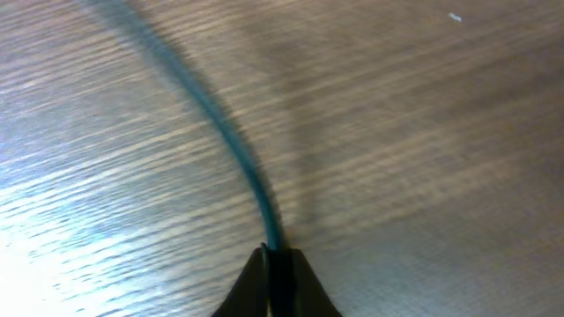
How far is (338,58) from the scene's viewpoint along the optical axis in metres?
0.109

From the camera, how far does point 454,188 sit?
10.4 cm

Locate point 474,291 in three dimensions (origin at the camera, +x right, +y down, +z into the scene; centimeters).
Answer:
(6.9, 4.7, 10.0)

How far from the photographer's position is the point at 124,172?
10.2 cm

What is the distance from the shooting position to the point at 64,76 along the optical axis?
0.346 ft

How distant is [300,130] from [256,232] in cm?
4.0

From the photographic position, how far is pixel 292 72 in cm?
10.8

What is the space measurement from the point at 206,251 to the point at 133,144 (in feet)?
0.153

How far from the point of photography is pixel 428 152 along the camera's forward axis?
106mm

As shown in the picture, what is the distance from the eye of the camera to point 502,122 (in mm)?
108

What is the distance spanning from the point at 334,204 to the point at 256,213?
28mm

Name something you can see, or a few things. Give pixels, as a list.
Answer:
- thin black cable (227, 132)

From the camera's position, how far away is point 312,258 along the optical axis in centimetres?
10.0

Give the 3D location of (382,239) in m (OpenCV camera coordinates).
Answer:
(0.037, 0.029, 0.101)
